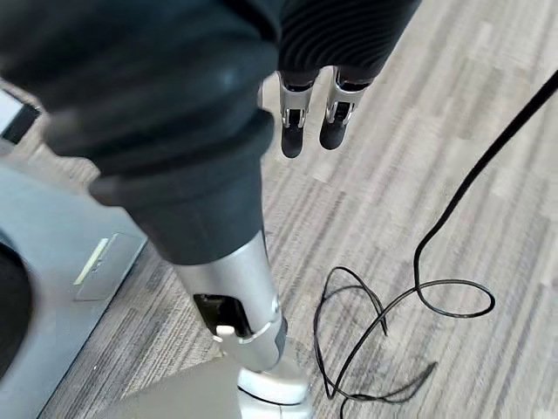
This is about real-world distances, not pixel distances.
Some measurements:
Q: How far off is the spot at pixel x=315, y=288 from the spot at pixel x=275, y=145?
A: About 387 millimeters
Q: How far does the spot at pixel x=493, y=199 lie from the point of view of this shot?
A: About 688 millimeters
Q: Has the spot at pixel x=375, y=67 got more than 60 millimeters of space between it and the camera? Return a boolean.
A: True
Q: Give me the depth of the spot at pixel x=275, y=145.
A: About 744 millimeters
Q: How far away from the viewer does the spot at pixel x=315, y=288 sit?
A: About 657 millimeters
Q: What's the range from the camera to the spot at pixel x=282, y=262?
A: About 671 millimeters
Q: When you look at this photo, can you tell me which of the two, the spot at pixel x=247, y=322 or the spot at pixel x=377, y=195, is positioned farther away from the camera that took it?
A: The spot at pixel x=377, y=195
